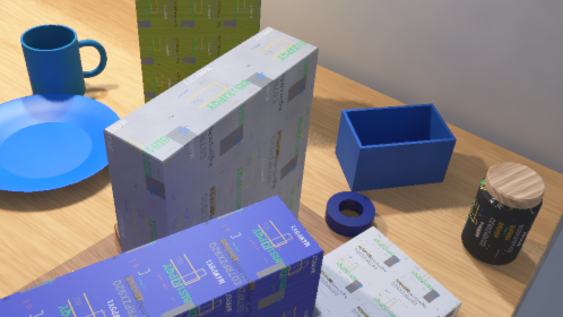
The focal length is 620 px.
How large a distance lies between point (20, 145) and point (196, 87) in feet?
1.484

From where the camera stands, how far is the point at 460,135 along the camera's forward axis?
93.5 centimetres

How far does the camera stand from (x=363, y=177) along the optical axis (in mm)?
808

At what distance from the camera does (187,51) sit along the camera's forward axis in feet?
2.790

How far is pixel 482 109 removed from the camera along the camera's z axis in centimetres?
92.6

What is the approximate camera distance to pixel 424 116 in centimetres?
86.6

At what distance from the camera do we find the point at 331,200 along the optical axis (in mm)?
778

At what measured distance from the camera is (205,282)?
0.346 metres

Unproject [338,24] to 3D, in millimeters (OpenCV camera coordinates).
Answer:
(94, -218, 1008)

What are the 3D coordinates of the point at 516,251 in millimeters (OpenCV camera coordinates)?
(281, 112, 725)

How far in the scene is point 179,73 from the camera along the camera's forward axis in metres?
0.870
